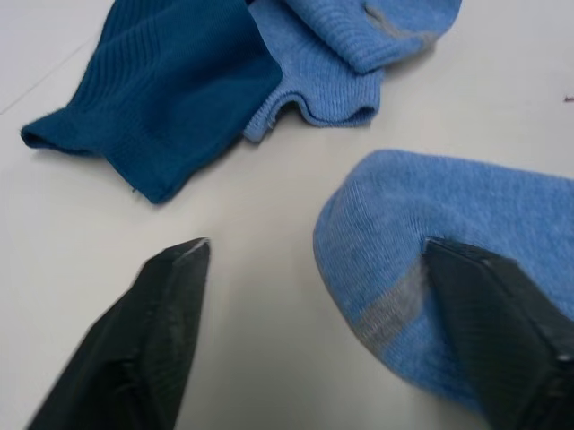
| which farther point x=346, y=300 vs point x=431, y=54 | Point x=431, y=54 |
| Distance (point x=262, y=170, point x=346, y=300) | 5.5 centimeters |
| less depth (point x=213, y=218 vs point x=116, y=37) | Point x=213, y=218 |
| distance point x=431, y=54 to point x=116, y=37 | 14.5 centimeters |
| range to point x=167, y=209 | 11.8 centimeters |
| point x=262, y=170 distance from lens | 12.6 centimeters |
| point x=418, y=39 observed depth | 14.5 centimeters |
